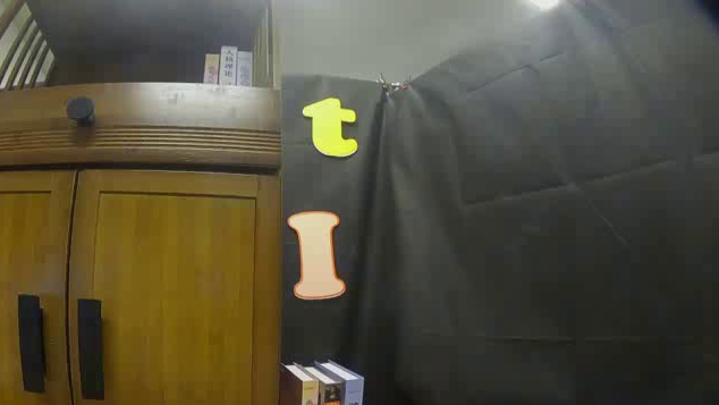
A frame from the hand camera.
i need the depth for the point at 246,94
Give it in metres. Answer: 0.546 m.
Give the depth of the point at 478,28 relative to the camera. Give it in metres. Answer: 1.175 m.
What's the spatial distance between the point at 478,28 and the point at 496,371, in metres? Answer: 1.245 m.
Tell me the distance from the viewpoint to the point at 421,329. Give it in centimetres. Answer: 104.1 cm.
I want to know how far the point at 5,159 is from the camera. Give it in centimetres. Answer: 33.5 cm.
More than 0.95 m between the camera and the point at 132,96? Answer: No.
